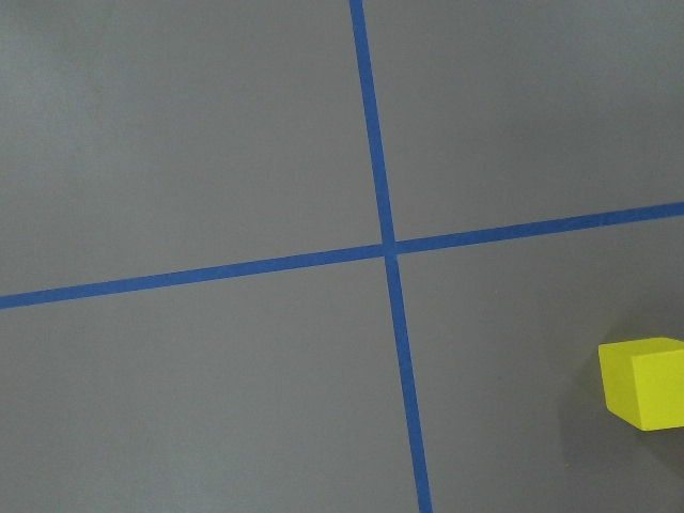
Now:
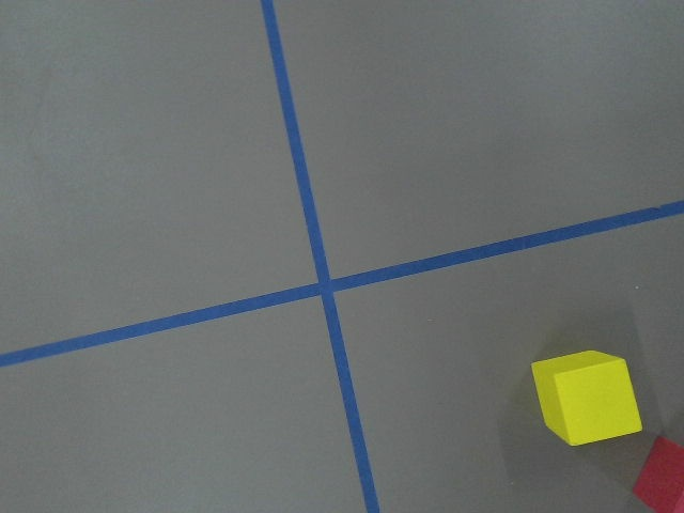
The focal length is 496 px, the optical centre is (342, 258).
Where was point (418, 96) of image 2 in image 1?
[504, 55]
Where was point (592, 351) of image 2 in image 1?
[664, 338]
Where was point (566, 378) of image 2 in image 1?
[644, 362]
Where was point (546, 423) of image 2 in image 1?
[609, 407]
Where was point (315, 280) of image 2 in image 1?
[379, 241]
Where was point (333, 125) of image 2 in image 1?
[411, 79]
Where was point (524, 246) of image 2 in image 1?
[602, 222]
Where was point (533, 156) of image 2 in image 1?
[620, 129]
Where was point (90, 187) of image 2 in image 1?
[150, 125]
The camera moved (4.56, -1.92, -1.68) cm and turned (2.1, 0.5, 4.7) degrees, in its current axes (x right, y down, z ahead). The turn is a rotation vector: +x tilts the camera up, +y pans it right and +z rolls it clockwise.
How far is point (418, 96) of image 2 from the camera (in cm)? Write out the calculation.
Same point in image 1: (504, 55)
Lens distortion: small
Corrected for the turn = (504, 55) rotated by (-2.1, -0.5, -4.7) degrees = (481, 64)
Parallax in x = 481 - 418 = 63 px
Pixels from centre = 481 - 342 = 139 px
Depth = (focal length × move right - pixels from centre × move ahead) / parallax = (496 × 4.56 - 139 × (-1.68)) / 63 = (2261.76 - (-233.52)) / 63 = 2495.28 / 63 = 39.6 cm
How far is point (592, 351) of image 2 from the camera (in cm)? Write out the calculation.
Same point in image 1: (664, 338)
Lens distortion: small
Corrected for the turn = (664, 338) rotated by (-2.1, -0.5, -4.7) degrees = (666, 330)
Parallax in x = 666 - 592 = 74 px
Pixels from centre = 666 - 342 = 324 px
Depth = (focal length × move right - pixels from centre × move ahead) / parallax = (496 × 4.56 - 324 × (-1.68)) / 74 = (2261.76 - (-544.32)) / 74 = 2806.08 / 74 = 37.9 cm
